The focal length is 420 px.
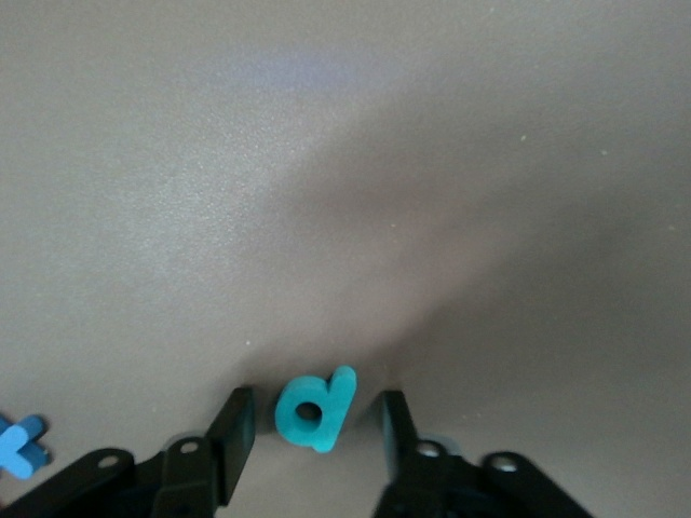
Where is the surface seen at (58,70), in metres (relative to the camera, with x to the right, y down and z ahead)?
(-0.098, -0.065, 0.140)

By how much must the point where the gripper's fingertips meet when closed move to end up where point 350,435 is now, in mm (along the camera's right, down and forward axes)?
(12, 6, -7)

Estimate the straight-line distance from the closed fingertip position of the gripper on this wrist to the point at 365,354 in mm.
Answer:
33

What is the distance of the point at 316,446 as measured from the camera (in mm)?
149

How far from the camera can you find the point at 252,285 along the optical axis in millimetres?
149

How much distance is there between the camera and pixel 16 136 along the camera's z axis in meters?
0.145

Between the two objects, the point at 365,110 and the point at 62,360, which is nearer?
the point at 365,110

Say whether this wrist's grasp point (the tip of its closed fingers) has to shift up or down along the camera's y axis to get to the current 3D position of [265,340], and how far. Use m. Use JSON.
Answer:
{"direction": "up", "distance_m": 0.031}

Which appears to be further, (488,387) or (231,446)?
(488,387)

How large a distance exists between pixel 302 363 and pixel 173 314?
0.051 metres

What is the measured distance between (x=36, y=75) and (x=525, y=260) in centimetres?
17.8

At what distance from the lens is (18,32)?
13.9 cm

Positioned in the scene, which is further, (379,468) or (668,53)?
(379,468)

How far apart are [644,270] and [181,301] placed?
162 mm

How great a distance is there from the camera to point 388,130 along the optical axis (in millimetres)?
138

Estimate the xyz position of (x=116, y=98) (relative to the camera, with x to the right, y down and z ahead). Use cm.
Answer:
(-7.9, -5.5, 14.1)

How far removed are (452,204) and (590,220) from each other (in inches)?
1.82

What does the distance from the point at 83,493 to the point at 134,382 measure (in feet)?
0.223

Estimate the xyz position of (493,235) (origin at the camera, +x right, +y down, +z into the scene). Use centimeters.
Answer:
(5.0, -0.8, 14.2)

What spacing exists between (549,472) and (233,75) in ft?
0.596

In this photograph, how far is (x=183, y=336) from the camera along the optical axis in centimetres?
15.4

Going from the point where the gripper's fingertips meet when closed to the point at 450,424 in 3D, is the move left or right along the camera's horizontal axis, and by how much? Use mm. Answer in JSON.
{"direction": "right", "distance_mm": 49}

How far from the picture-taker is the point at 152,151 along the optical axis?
0.470 ft

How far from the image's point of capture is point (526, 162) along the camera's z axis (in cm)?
13.7

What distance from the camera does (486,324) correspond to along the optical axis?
147mm
